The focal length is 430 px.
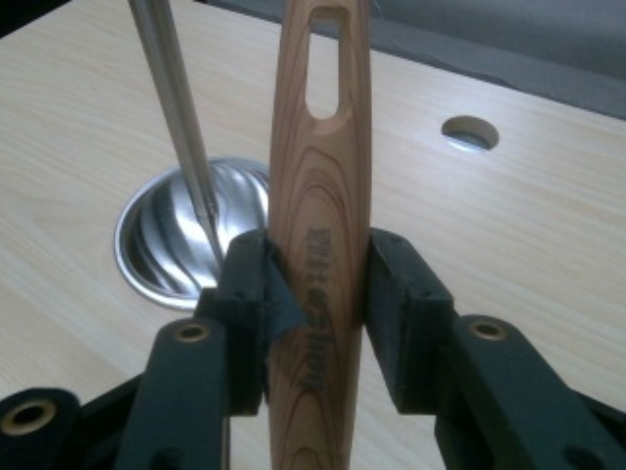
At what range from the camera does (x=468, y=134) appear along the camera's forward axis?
39.2cm

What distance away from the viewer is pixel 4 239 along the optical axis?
312 millimetres

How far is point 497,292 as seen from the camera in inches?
11.76

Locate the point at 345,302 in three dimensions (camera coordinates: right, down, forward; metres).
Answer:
(0.007, 0.015, 0.095)

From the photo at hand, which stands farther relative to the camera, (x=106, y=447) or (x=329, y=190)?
(x=329, y=190)

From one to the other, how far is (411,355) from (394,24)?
66.75 inches

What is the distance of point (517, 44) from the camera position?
1.477m

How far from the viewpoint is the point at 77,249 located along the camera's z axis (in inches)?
12.15

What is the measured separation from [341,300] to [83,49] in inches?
20.31

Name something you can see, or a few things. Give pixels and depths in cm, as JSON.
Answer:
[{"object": "whisk", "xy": [319, 196], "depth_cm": 9.0}, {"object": "stand", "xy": [180, 147], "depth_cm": 26.5}]

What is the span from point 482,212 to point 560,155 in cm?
9.8

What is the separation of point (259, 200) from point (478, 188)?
0.576ft

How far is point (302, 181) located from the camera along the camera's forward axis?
0.090 meters

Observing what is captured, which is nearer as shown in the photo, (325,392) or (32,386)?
(325,392)

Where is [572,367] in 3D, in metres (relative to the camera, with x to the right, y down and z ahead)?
(0.156, 0.080, 0.271)

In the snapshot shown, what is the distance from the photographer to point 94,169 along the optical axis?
0.358 metres

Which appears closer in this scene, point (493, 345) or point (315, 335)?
point (493, 345)

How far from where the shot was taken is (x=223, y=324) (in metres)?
0.074
